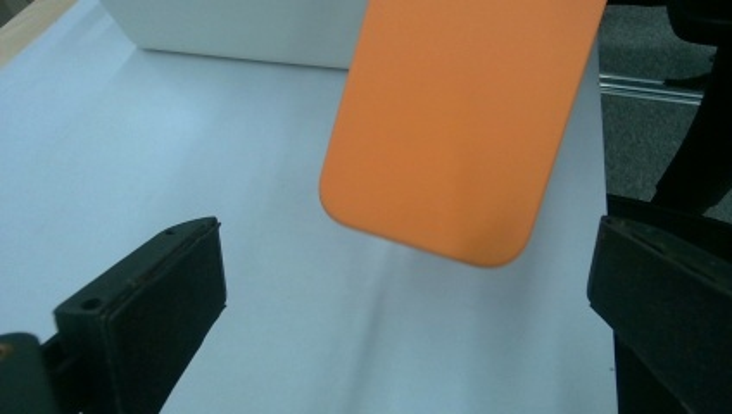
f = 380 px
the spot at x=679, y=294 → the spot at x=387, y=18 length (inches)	4.4
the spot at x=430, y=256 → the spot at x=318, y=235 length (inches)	2.6
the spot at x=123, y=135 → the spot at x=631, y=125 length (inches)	46.6
